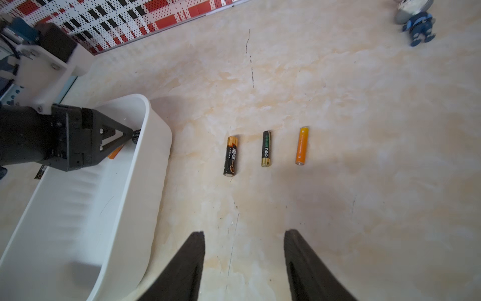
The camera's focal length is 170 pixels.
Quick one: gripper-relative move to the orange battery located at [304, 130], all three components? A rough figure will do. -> 75 mm right, 15 mm up and 131 mm forward, relative to the hand.
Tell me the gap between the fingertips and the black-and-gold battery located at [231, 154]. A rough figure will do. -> Looks like 133 mm.
